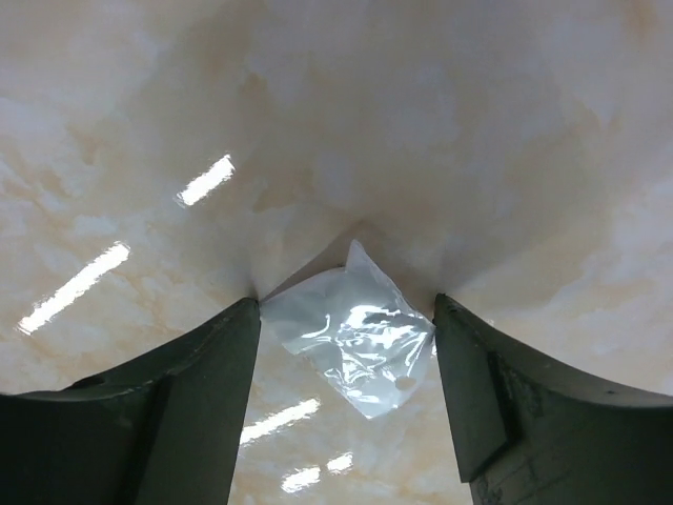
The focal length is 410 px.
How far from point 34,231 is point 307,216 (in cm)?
9.1

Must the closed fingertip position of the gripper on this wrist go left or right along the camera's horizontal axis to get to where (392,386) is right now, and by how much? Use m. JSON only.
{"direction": "right", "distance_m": 0.019}

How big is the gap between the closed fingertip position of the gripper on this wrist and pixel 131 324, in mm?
83

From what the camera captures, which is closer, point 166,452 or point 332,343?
point 166,452

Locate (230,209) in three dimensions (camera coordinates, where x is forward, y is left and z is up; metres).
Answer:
(0.129, 0.035, 0.014)

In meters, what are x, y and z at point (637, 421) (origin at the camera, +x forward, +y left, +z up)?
(0.046, -0.034, -0.019)

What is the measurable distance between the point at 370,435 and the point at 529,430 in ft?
0.46

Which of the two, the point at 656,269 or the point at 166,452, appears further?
the point at 656,269

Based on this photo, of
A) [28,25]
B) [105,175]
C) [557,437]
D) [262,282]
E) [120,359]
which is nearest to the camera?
[557,437]

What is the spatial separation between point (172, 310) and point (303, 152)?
0.08 m

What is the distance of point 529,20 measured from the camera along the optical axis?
0.10m

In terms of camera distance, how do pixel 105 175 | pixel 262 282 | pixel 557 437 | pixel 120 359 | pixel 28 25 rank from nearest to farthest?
pixel 557 437 < pixel 28 25 < pixel 105 175 < pixel 262 282 < pixel 120 359

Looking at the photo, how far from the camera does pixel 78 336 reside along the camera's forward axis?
6.34 inches

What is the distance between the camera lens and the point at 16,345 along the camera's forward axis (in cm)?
16.4

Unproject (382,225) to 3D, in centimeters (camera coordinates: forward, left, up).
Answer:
(13.1, -1.3, 0.9)

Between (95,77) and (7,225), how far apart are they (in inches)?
2.50

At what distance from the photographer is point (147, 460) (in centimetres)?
6.7

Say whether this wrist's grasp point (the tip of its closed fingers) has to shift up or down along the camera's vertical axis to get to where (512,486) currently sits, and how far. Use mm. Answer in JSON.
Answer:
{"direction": "down", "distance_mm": 27}

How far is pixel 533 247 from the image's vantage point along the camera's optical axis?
0.14m

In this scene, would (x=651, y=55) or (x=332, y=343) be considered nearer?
(x=651, y=55)

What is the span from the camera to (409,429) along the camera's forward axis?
193 mm

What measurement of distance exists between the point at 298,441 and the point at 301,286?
0.10 meters

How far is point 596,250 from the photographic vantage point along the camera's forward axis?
13.6cm

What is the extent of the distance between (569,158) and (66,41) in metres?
0.14

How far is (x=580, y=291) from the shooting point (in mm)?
146

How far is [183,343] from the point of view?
0.10 meters

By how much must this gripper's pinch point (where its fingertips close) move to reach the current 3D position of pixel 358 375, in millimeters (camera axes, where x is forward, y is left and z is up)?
(7, -5, -27)
